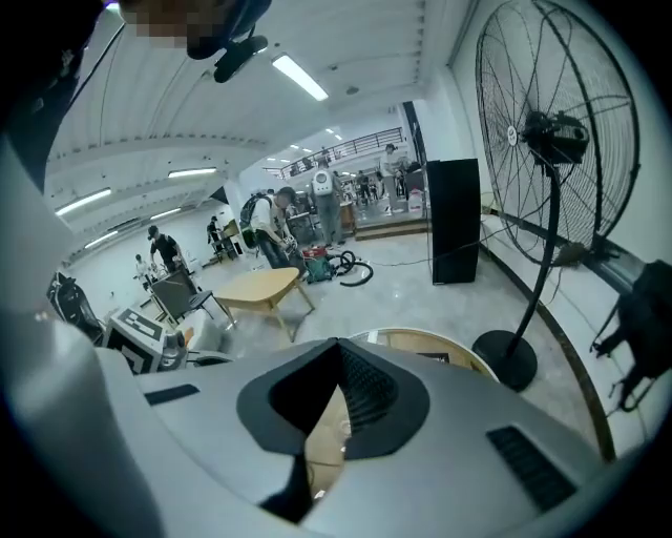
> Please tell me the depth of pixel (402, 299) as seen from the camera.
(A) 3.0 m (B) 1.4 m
(B)
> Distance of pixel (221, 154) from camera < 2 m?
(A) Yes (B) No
(B)
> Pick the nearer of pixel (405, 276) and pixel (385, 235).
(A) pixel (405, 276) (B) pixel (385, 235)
(A)
